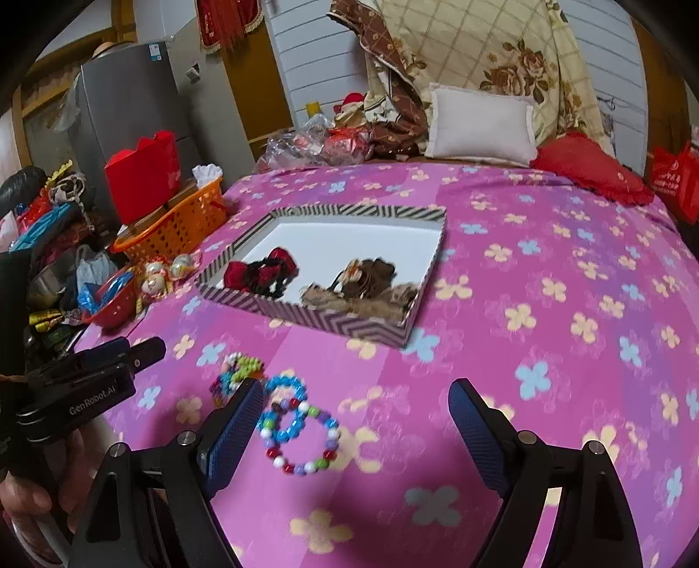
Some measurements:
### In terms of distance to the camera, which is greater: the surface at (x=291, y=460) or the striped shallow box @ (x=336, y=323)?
The striped shallow box @ (x=336, y=323).

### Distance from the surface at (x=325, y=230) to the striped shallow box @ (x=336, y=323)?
23.9cm.

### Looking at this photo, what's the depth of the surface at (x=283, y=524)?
15.2cm.

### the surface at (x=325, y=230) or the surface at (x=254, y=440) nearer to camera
The surface at (x=254, y=440).

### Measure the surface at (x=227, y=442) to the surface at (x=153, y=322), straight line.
43.1cm.

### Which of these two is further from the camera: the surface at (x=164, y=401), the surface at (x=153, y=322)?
The surface at (x=153, y=322).

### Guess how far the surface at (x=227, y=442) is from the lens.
7.4cm.

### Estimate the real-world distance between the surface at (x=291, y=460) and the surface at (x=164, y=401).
18.8cm.

